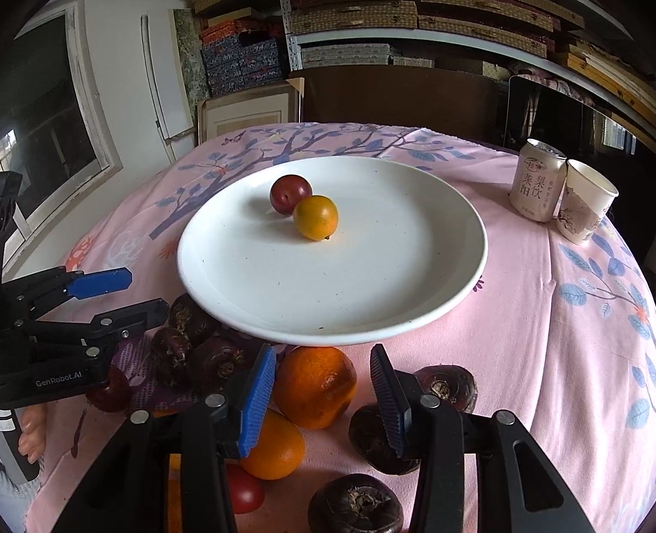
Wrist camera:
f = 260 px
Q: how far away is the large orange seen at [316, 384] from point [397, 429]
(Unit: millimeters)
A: 49
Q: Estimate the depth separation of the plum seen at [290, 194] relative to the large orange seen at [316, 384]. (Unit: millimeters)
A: 128
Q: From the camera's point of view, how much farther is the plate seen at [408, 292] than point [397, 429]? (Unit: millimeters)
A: 110
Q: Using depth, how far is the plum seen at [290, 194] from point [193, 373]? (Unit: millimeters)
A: 174
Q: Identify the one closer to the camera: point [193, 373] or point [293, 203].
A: point [193, 373]
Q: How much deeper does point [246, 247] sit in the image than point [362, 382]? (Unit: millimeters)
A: 88
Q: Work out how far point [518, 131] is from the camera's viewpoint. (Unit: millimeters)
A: 693
